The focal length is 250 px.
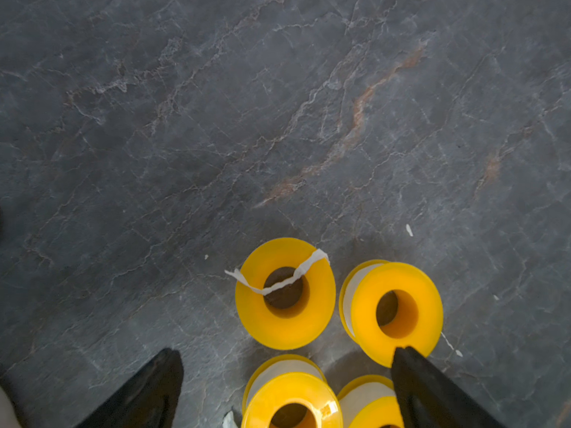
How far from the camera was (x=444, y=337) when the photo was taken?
178mm

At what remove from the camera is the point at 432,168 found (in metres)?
0.19

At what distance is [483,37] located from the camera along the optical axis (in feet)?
0.67

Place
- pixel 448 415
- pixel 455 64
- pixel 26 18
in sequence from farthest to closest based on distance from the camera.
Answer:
pixel 455 64 > pixel 26 18 > pixel 448 415

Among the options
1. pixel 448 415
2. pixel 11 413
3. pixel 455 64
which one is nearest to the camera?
pixel 448 415

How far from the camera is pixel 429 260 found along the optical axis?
0.18 meters

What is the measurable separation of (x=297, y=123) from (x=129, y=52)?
12.0 centimetres

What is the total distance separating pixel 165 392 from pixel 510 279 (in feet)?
0.78

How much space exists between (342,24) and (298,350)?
222mm

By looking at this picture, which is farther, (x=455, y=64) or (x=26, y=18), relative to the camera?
(x=455, y=64)

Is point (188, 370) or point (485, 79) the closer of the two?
point (188, 370)

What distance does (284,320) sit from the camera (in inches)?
5.53

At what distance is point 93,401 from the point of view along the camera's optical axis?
0.481 feet

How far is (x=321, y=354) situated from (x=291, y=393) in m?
0.04

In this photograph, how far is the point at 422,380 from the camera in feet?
0.24

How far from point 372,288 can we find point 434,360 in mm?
81

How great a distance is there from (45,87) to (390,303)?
263 millimetres

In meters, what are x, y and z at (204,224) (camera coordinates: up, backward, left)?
(-0.007, -0.164, 0.053)

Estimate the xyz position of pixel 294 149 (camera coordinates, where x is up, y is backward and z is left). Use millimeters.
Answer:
(42, -175, -6)

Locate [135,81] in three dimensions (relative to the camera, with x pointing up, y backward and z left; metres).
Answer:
(0.082, -0.166, 0.099)

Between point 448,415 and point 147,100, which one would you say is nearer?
point 448,415

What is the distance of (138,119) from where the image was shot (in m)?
0.16

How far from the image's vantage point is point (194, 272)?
160mm
